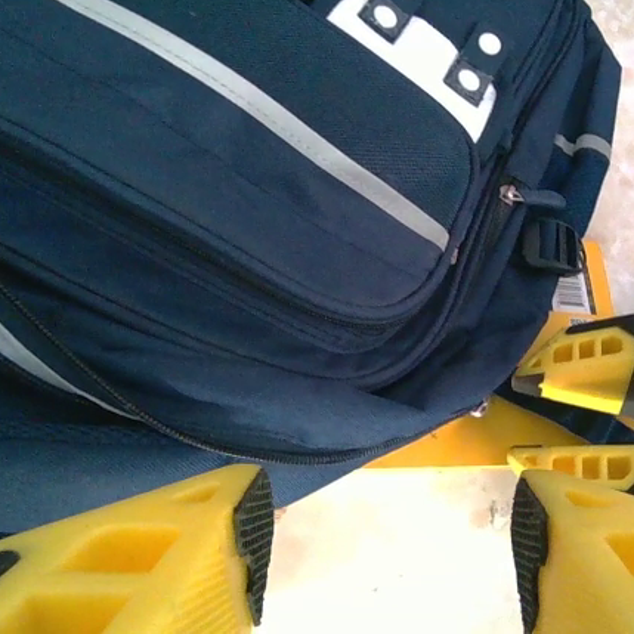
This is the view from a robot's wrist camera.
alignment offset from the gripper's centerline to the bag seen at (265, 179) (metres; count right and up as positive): (-0.049, 0.010)
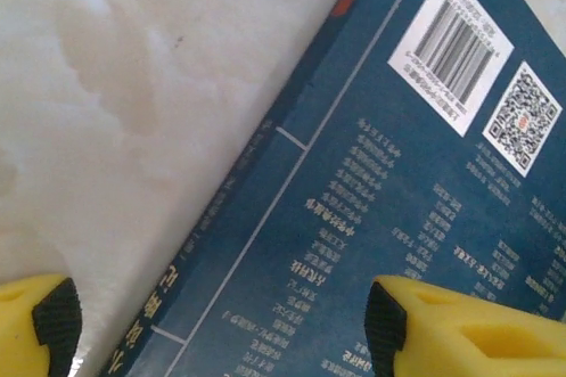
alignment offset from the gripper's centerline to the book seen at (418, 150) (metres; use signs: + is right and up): (0.050, 0.018)
